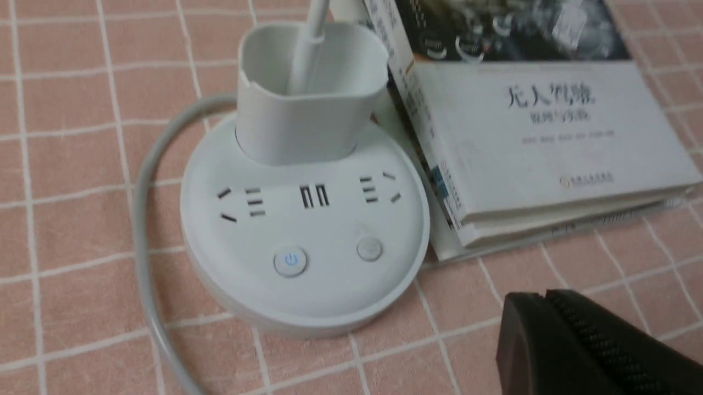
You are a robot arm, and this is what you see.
range to the point at (515, 175):
29.3 centimetres
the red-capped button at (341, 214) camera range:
no red-capped button in view
camera range to the point at (377, 168):
28.5 centimetres
measured depth of the power button at (290, 260):
24.4 centimetres
